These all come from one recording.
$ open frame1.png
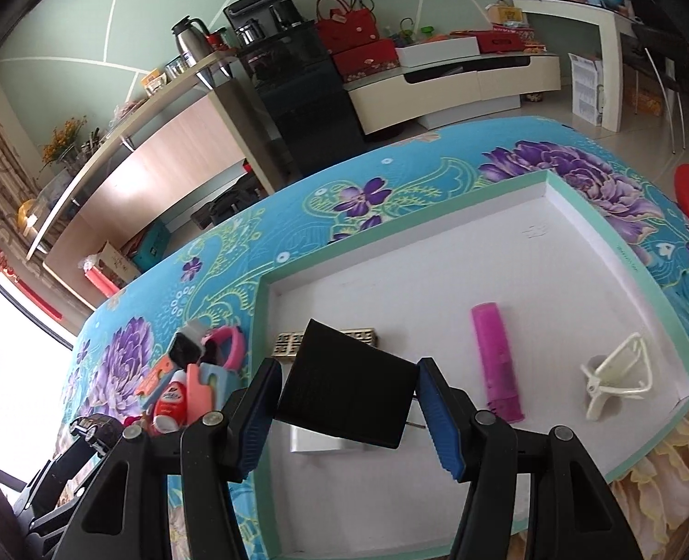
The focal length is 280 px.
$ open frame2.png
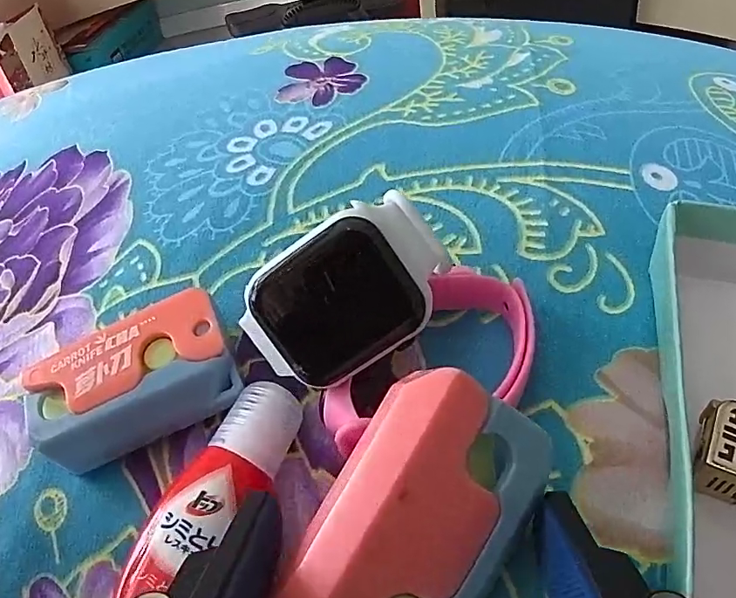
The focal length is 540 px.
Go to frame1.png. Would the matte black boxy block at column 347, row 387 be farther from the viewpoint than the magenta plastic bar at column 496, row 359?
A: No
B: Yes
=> A
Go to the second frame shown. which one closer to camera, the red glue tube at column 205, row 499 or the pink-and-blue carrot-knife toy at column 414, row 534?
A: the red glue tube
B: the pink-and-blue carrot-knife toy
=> B
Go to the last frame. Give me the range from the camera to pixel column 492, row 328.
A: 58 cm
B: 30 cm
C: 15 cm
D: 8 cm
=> C
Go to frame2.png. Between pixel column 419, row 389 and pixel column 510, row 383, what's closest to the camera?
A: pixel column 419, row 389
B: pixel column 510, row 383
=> A
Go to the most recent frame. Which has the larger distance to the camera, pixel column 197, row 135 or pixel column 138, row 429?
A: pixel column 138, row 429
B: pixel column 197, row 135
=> B
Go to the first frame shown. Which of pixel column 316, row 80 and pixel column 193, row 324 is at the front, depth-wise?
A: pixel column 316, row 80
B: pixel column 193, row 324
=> B
